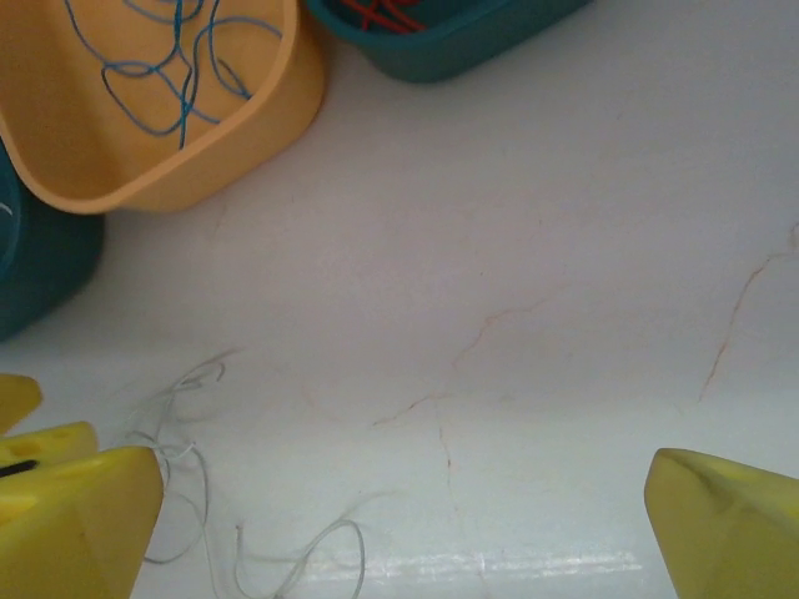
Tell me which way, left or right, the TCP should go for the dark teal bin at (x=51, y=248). left
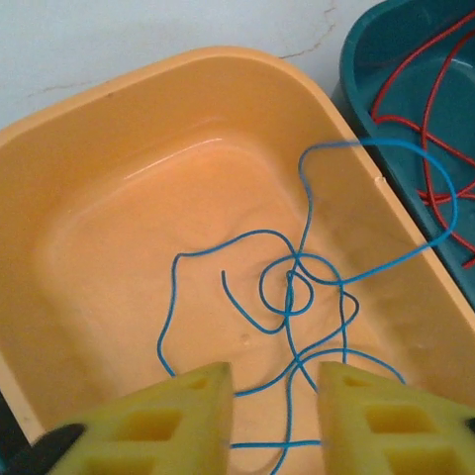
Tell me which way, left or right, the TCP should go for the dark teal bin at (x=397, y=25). right
